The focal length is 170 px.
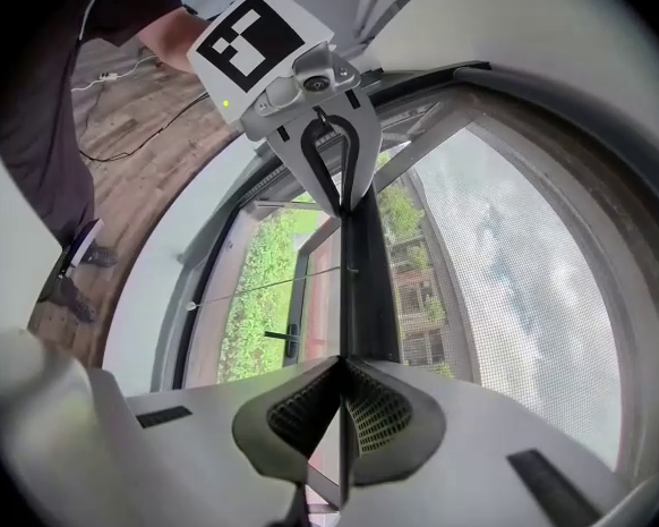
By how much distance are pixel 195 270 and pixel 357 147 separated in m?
1.431

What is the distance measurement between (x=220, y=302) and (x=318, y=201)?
1.631 ft

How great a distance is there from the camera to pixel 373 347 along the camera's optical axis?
10.4 centimetres

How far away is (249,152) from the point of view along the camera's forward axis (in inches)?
71.99

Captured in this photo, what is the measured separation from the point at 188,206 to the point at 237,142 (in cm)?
112.0

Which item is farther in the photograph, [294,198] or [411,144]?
[294,198]

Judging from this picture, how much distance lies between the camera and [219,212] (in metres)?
0.646

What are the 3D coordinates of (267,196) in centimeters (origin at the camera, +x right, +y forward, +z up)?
(-21.1, 55.2, 22.8)

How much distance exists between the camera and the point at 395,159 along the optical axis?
0.401 m

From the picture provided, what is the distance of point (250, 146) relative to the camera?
1862 millimetres

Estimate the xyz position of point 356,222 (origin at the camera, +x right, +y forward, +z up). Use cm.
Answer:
(2.4, 15.3, 3.7)

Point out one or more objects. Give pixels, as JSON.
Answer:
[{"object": "mesh", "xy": [521, 285]}]

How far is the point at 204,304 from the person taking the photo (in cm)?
42.1

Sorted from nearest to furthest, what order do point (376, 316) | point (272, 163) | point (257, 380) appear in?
point (257, 380) → point (376, 316) → point (272, 163)

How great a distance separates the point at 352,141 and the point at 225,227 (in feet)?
1.873

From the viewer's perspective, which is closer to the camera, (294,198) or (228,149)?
(294,198)

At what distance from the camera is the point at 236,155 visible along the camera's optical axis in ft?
5.405

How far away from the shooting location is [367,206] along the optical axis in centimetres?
15.0
